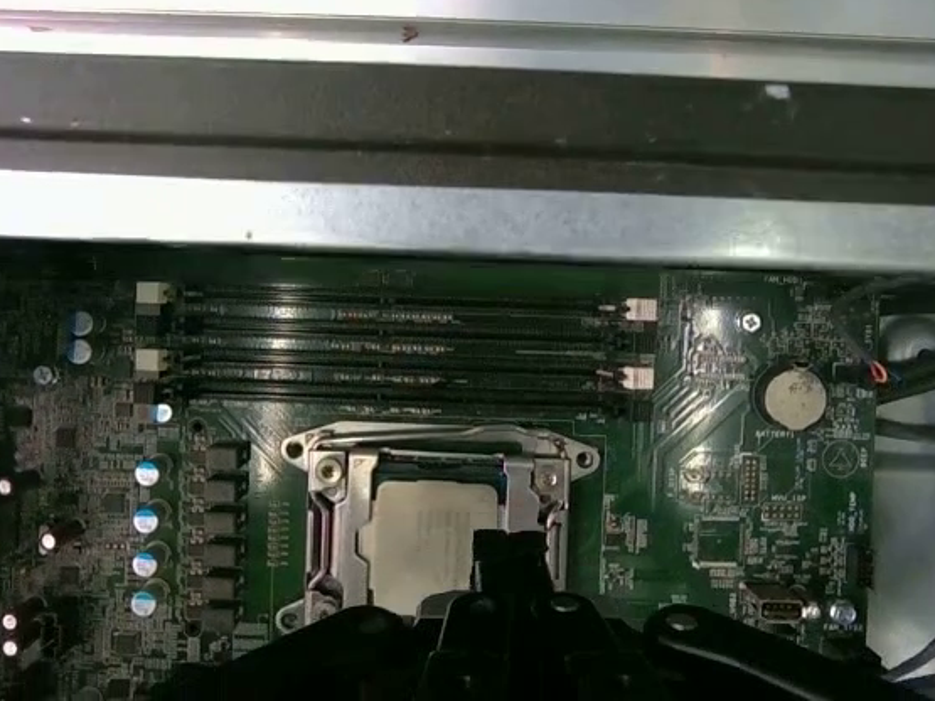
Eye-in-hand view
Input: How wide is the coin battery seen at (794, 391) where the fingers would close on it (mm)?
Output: 21
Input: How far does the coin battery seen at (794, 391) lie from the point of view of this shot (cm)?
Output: 21.1
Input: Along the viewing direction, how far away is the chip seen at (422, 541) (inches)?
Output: 8.2
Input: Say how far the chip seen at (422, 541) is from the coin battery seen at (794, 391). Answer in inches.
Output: 5.0
